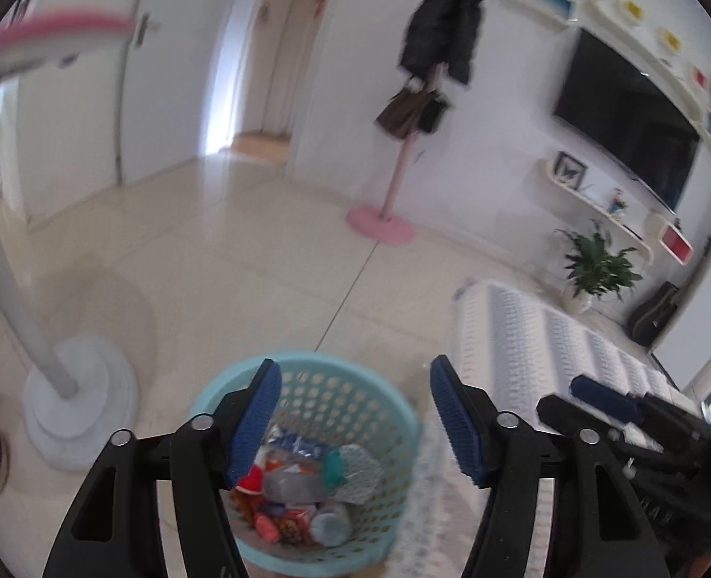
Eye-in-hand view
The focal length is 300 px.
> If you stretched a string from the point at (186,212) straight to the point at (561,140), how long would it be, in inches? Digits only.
75.8
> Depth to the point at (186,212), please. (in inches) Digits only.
46.7
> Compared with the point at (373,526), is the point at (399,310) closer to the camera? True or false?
false
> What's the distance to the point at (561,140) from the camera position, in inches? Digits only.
45.2
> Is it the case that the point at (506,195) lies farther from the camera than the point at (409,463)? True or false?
true
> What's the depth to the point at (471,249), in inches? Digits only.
63.3
